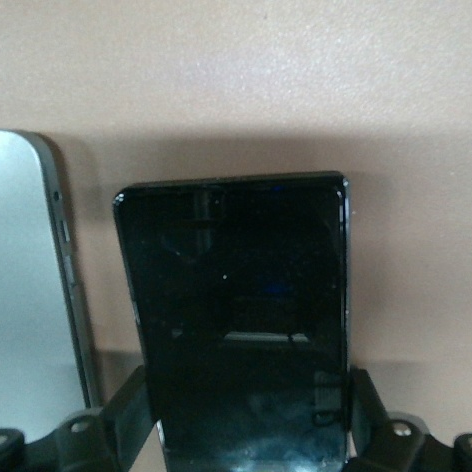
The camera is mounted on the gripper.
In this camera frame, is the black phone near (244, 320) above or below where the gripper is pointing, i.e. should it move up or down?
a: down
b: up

b: up

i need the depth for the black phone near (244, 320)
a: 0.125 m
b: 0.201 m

a: 0.125 m

